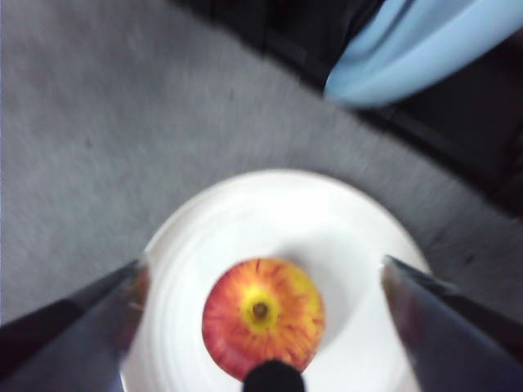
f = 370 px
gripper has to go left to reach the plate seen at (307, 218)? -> Nope.
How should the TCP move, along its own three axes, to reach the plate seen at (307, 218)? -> Right: 2.9 cm, down: 3.9 cm, forward: 12.5 cm.
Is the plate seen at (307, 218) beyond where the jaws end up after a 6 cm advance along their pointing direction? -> Yep.
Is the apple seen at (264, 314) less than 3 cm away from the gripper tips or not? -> Nope.
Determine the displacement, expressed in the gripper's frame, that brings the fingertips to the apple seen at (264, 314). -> Left: 0.2 cm, down: 5.6 cm, forward: 4.2 cm.
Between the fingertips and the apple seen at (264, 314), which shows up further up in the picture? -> The fingertips.
